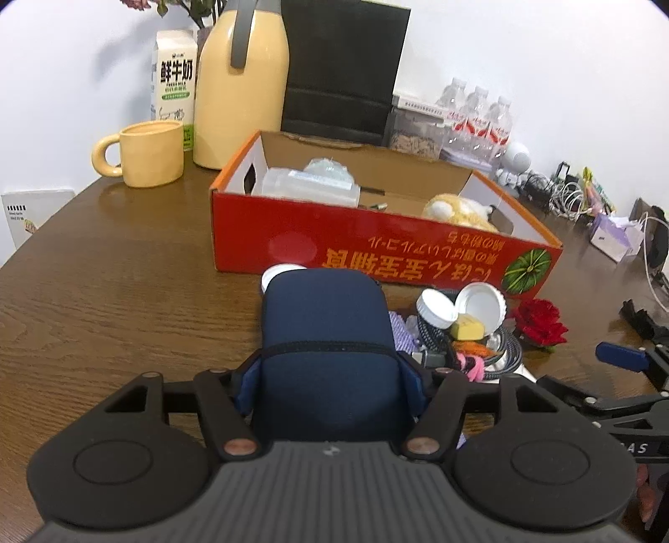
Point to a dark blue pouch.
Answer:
(325, 335)

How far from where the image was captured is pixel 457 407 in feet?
0.252

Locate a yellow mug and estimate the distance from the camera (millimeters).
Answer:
[146, 152], 324 millimeters

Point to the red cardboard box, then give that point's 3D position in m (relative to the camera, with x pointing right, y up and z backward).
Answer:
(377, 247), at (0.034, 0.024, -0.237)

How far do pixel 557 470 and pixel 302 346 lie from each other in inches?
4.27

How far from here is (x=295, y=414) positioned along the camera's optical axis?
11.4 centimetres

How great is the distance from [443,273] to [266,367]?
186 mm

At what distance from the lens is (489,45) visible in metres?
0.502

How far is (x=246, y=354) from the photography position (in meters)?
0.187

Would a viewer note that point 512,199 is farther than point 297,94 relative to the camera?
No

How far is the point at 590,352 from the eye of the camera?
24.1 cm

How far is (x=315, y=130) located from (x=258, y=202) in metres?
0.396

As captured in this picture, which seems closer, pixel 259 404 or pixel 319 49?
pixel 259 404

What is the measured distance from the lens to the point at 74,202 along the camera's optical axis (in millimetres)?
301

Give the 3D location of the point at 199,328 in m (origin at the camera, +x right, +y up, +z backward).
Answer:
(-0.090, -0.034, -0.195)

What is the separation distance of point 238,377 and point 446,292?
183mm

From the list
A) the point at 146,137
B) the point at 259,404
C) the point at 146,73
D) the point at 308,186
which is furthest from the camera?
the point at 146,73

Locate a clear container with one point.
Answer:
(309, 186)

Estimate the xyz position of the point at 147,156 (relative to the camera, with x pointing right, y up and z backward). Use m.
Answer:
(-0.237, 0.158, -0.328)

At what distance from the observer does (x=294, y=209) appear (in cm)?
21.1

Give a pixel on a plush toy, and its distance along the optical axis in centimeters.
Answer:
[456,211], 30.4 centimeters

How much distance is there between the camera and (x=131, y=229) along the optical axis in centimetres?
27.2
